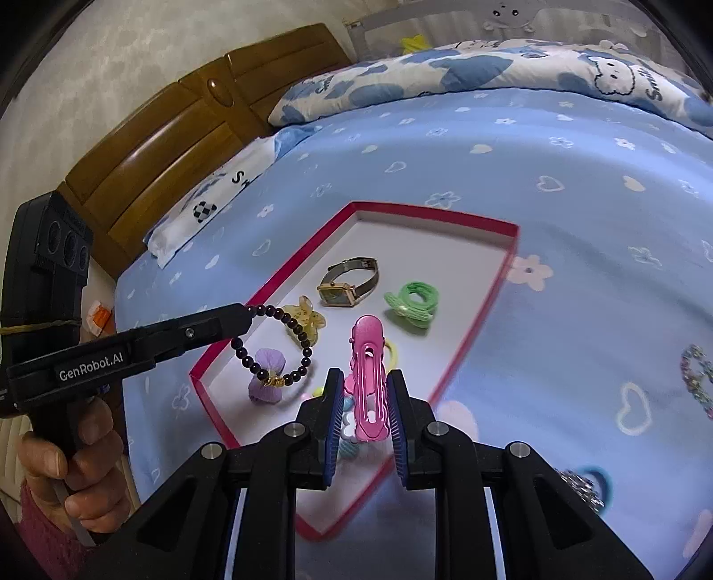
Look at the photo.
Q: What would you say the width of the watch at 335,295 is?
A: 6.5 cm wide.
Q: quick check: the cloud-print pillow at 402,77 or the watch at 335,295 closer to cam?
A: The watch is closer to the camera.
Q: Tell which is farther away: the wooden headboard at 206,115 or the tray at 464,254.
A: Probably the wooden headboard.
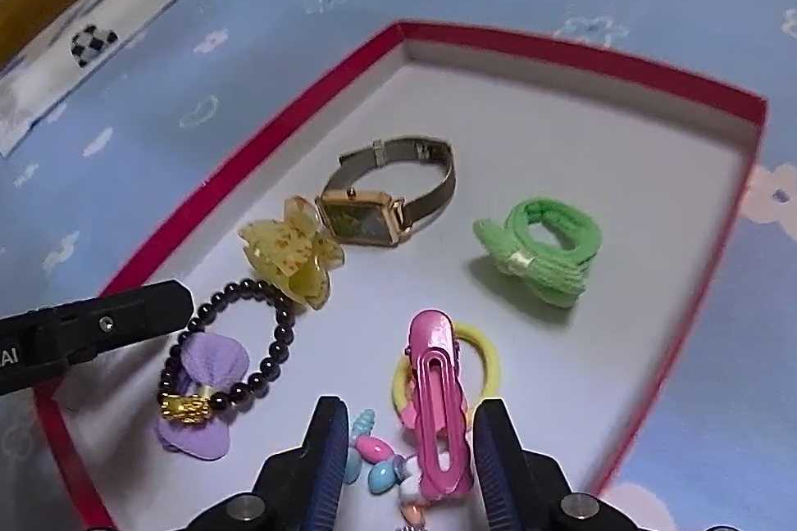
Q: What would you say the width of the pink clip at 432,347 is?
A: 1.7 cm wide.
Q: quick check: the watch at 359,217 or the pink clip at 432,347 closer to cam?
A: The pink clip is closer to the camera.
